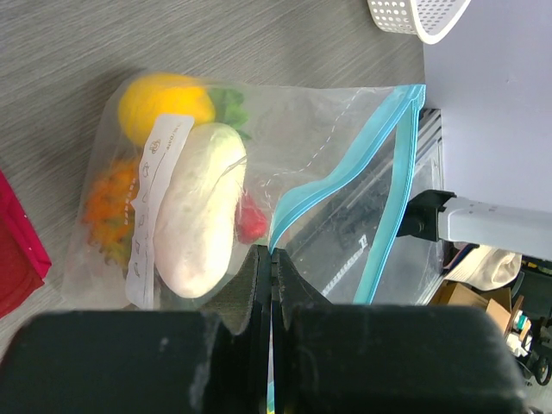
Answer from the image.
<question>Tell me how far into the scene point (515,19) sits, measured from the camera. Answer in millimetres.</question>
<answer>570 mm from the camera.</answer>
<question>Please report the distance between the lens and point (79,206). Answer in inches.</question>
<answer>11.9 in.</answer>
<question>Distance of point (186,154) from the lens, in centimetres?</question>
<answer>About 22.2 cm from the camera.</answer>
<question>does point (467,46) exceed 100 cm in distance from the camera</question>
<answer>No.</answer>
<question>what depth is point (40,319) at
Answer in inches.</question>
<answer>Roughly 1.3 in.</answer>
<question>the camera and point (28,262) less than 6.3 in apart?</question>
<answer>No.</answer>
